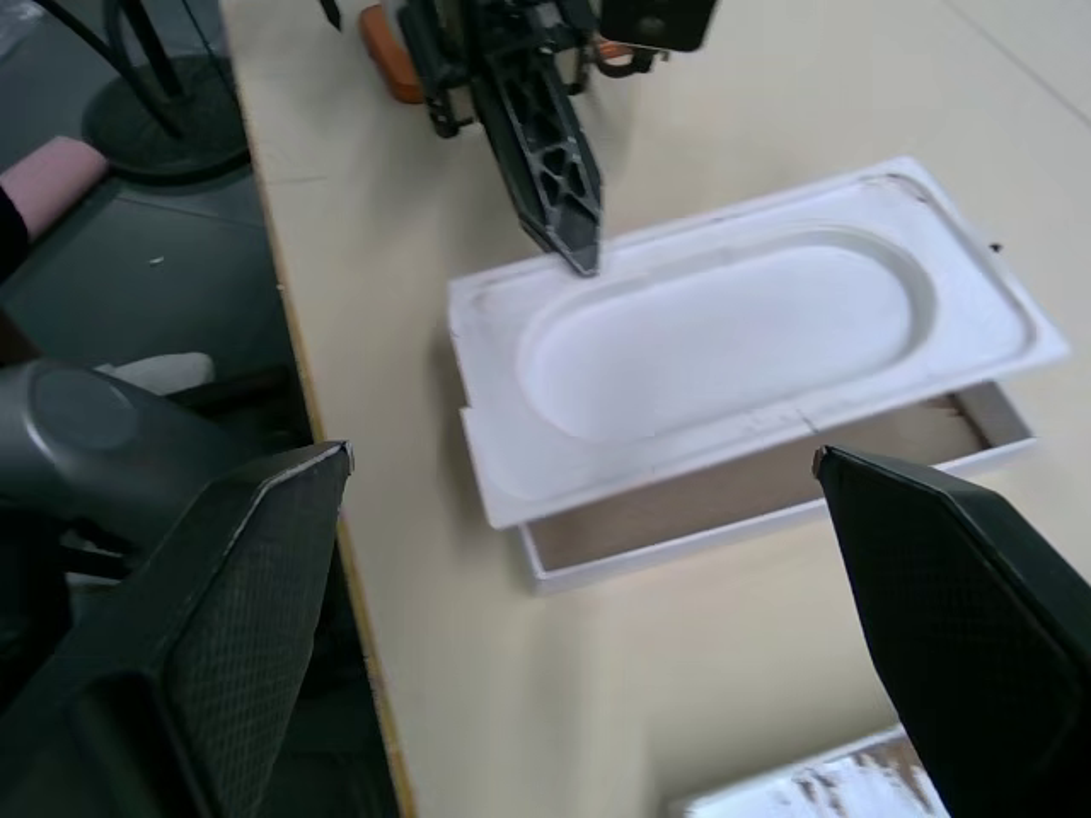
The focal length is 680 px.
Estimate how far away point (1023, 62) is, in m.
0.374
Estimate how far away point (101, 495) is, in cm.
37.3
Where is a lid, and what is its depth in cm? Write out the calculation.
Position in the image: (873, 247)
Endpoints: (466, 407), (996, 258)
Size in pixels = sqrt((996 - 466)^2 + (407 - 258)^2) = 551 px
Real size: about 17.4 cm
Distance = focal length * real size / size in pixels = 680 * 17.4 / 551 = 21.5 cm
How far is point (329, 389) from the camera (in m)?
0.266
